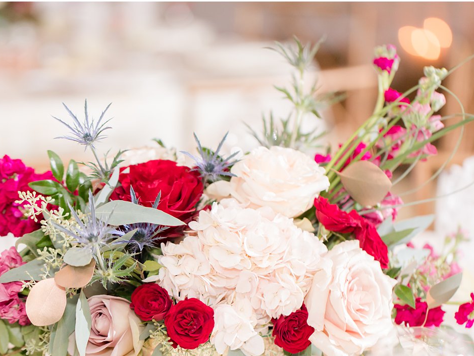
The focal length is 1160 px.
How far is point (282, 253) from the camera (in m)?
0.923
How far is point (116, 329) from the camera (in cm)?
92.7
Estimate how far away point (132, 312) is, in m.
0.945
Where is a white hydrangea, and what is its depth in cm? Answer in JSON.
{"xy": [243, 260], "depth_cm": 91.8}
